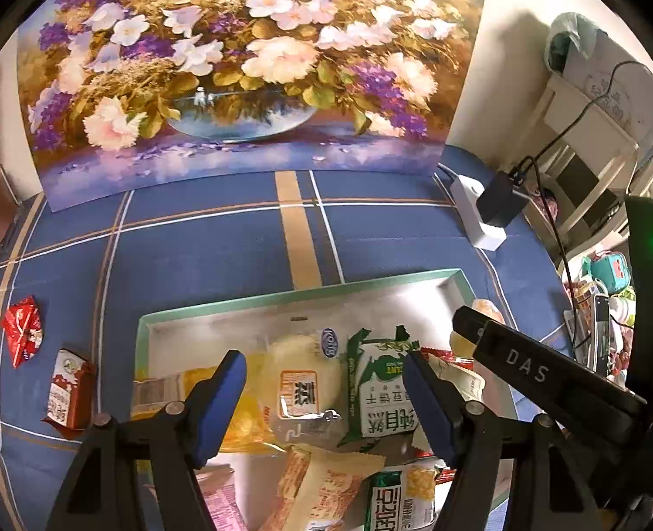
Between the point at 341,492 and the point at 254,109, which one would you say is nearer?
the point at 341,492

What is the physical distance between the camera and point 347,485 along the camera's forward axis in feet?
0.39

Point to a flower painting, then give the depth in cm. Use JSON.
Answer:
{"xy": [245, 82], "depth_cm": 22.7}

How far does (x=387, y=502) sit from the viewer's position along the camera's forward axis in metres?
0.12

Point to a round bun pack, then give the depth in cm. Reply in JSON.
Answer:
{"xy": [302, 378], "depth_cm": 14.9}

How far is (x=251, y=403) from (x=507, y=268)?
345mm

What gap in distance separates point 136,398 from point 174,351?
0.07 meters

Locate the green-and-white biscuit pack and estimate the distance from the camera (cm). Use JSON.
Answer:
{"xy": [380, 389], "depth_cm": 14.9}

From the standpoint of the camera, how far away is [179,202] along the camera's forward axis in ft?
0.88

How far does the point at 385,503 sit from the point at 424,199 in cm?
34.3

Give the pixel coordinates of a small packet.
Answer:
[68,393]

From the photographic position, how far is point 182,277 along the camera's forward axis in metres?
0.22

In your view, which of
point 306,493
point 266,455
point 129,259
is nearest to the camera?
point 306,493

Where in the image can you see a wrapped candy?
[22, 330]

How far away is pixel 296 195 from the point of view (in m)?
0.30

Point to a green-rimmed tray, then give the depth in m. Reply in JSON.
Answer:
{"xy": [298, 297], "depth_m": 0.204}

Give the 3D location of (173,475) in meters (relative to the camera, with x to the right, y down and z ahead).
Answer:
(-0.035, 0.047, 0.039)

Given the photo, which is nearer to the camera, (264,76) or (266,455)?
(266,455)

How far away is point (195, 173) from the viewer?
0.29 m

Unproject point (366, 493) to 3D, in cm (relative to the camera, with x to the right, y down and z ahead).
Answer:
(2.8, 15.3, 13.2)

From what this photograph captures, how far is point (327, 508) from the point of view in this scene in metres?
0.11

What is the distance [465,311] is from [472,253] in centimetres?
18.2

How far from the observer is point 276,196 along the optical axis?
293 mm
